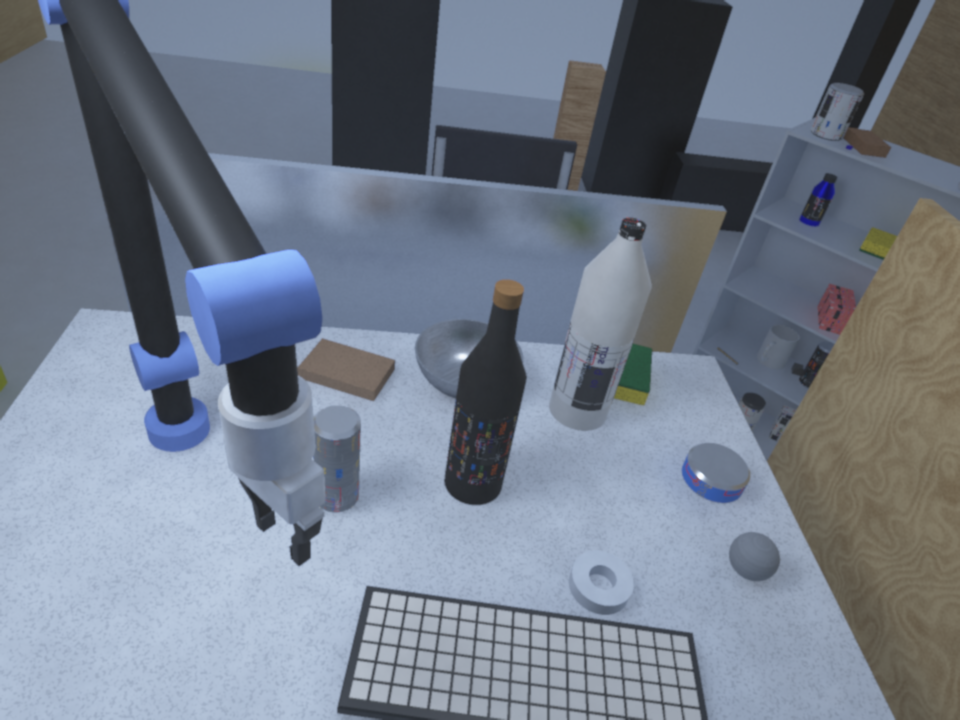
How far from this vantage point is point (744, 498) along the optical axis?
91.4cm

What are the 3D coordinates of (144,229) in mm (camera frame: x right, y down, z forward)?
(-341, -133, 686)

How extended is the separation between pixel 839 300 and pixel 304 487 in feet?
5.396

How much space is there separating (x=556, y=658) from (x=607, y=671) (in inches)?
2.07

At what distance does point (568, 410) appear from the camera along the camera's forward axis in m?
0.960

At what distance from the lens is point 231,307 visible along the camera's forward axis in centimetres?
37.1

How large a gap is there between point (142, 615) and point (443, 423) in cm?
42.9

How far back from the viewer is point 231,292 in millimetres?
373

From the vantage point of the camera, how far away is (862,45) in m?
2.213

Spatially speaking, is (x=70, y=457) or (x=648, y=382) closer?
(x=70, y=457)

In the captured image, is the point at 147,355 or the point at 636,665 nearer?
the point at 636,665

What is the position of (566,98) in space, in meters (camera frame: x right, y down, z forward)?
(0.317, -0.959, 2.475)

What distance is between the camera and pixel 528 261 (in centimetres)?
122.7

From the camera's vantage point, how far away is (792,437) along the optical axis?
1.278 m

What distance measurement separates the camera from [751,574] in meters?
0.783

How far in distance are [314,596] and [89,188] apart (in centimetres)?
306.5

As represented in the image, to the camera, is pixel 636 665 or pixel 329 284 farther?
pixel 329 284
